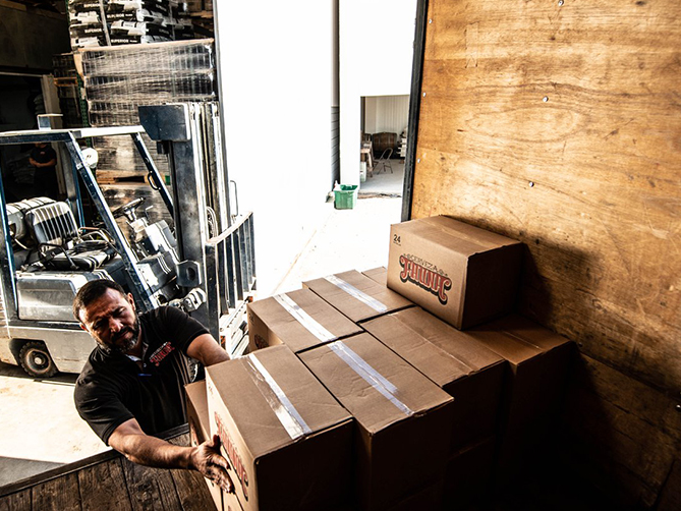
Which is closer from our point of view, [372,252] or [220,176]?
[220,176]

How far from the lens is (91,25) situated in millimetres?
5001

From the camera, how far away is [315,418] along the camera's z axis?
1434 millimetres

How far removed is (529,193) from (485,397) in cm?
88

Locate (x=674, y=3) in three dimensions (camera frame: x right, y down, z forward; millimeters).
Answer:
(1015, -780, 1471)

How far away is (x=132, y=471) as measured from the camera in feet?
6.78

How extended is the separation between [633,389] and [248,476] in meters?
1.46

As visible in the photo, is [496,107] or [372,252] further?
[372,252]

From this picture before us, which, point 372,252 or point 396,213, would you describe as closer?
point 372,252

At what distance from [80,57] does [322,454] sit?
18.8ft

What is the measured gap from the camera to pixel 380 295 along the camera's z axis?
226cm

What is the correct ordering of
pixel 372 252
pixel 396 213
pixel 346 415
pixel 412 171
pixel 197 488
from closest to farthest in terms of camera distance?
pixel 346 415
pixel 197 488
pixel 412 171
pixel 372 252
pixel 396 213

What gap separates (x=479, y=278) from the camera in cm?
196

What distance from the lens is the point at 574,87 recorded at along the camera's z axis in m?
1.77

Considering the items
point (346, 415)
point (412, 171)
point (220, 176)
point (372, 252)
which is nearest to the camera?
point (346, 415)

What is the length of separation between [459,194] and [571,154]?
603 mm

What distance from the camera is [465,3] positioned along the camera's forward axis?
2.10 m

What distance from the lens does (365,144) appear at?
13.9 metres

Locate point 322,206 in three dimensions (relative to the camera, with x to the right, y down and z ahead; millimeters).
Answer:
(-452, -1084, 9669)

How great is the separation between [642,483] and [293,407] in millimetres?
1375

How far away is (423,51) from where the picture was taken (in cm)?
237

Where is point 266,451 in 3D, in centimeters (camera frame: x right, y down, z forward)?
(-22, 56, 130)

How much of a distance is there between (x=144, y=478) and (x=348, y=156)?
1014 cm
